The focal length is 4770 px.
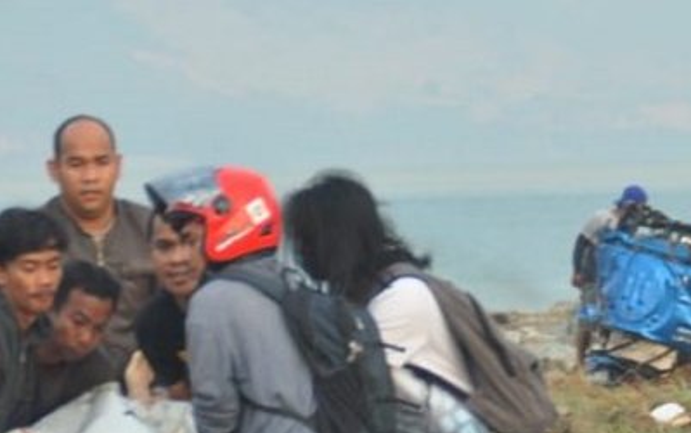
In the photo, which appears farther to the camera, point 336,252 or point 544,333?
point 544,333

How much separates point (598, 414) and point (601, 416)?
0.09 metres

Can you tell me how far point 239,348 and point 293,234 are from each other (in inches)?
27.7

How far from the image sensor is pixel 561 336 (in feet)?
146

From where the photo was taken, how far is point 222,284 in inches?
468

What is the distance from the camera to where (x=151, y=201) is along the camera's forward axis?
1243 cm

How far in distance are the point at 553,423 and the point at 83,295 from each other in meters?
1.37

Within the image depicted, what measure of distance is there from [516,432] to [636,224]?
19872 millimetres

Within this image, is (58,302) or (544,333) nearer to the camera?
(58,302)

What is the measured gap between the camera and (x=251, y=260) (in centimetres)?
1215

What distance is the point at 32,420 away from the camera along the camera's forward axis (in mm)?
12413

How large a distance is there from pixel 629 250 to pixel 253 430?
2027 centimetres

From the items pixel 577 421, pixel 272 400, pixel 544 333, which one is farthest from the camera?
pixel 544 333

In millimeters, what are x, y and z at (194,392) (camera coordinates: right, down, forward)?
(-373, 435, 11787)

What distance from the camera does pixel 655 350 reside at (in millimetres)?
32069

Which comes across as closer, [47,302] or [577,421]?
[47,302]

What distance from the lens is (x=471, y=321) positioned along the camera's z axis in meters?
12.5

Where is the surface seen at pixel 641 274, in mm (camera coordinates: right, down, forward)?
(1999, 392, 32163)

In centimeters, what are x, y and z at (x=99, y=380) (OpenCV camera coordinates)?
(-65, 43, 1254)

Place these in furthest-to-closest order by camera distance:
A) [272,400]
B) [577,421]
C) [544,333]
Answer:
[544,333] → [577,421] → [272,400]

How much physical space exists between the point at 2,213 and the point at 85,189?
1.31m

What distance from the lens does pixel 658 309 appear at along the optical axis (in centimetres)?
3176

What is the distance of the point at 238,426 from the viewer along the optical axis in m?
12.0
